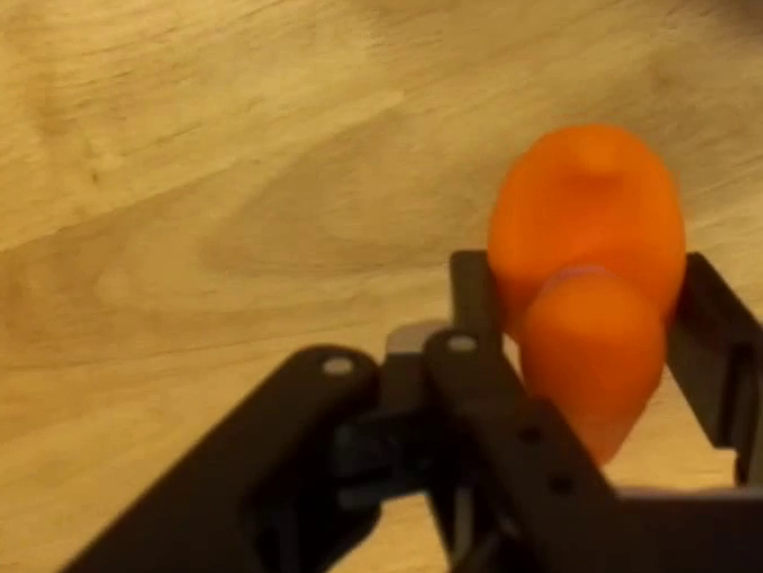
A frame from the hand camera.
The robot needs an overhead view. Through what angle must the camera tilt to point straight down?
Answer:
26°.
